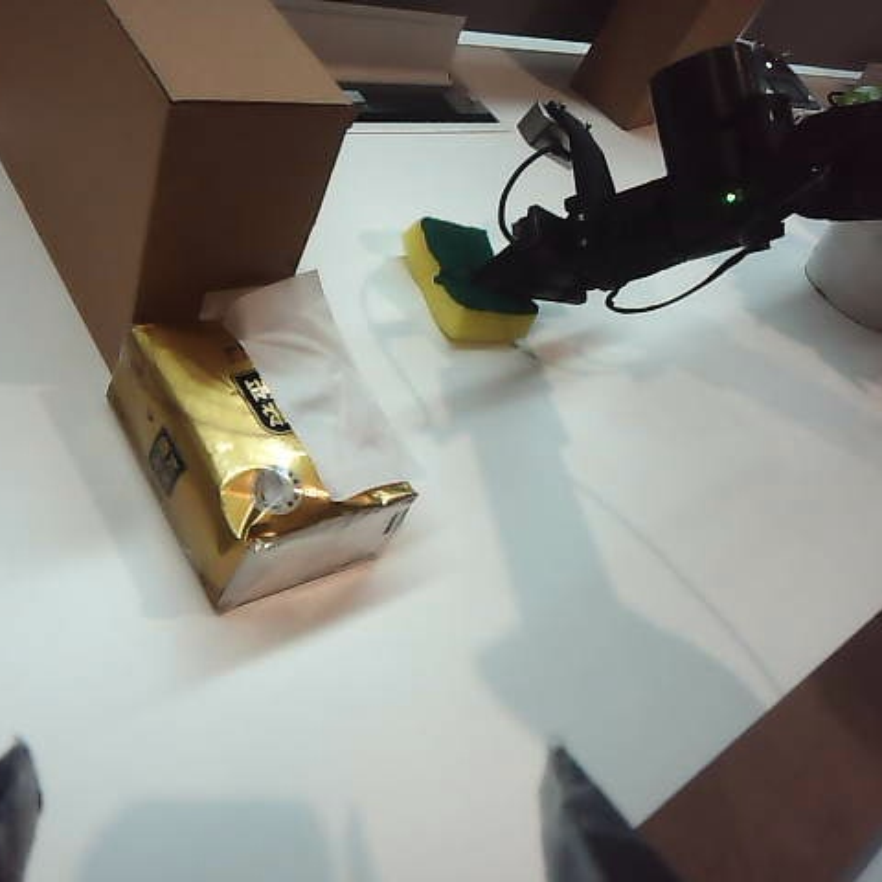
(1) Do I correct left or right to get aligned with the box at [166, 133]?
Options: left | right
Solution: left
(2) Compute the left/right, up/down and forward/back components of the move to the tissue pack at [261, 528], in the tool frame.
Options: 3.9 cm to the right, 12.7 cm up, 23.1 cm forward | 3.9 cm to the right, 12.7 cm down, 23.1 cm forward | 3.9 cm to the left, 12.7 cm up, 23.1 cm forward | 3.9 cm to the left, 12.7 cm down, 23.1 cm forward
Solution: 3.9 cm to the left, 12.7 cm down, 23.1 cm forward
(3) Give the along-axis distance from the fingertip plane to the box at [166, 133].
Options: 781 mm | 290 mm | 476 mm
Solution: 290 mm
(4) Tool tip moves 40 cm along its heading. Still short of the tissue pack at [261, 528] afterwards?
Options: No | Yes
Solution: No
